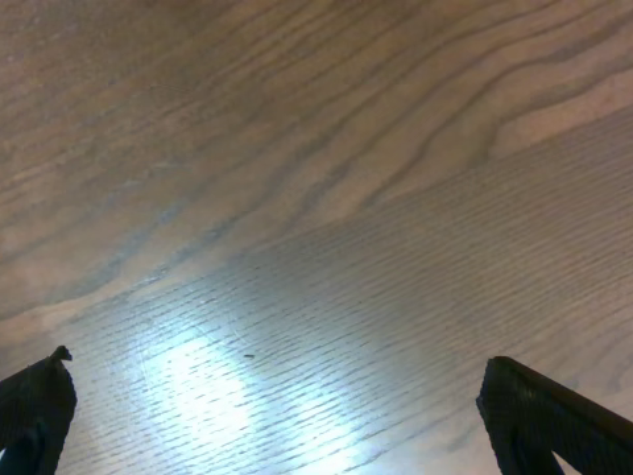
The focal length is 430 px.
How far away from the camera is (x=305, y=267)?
0.250m

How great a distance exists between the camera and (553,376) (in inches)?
11.53

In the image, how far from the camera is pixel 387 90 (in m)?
0.234

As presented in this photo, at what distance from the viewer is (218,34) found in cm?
21.4

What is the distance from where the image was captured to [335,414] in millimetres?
277

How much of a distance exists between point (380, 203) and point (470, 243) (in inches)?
2.37

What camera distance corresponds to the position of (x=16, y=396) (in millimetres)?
72

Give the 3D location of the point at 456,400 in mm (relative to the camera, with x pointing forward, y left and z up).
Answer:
(287, -90, -106)

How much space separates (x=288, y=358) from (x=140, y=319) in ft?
0.301

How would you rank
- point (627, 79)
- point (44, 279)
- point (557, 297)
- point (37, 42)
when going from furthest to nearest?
1. point (557, 297)
2. point (627, 79)
3. point (44, 279)
4. point (37, 42)

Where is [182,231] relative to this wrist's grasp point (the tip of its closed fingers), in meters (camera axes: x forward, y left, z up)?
(0.140, 0.066, 0.038)

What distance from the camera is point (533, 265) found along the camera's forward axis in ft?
0.890

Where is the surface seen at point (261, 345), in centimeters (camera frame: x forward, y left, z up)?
(25.8, 3.4, -6.5)

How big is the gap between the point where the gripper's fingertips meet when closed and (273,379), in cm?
17.9

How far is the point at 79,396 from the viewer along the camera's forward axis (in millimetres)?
249

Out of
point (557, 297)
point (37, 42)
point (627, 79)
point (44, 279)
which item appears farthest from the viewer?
point (557, 297)

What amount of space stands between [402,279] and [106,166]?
18.0 cm

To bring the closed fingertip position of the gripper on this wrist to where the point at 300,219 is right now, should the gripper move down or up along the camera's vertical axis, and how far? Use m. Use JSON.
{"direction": "up", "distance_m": 0.045}

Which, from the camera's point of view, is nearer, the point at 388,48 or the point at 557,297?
the point at 388,48

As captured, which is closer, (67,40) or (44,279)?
(67,40)

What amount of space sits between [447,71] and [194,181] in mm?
149

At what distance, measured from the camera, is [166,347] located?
250 millimetres

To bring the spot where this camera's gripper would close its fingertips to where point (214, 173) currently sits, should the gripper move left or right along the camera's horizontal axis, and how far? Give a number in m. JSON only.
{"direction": "left", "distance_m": 0.046}

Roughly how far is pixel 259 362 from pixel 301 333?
32 mm

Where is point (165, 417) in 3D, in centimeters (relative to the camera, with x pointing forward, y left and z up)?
(26.0, 9.5, -11.3)

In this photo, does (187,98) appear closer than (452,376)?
Yes

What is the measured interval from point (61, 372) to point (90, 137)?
0.165 metres
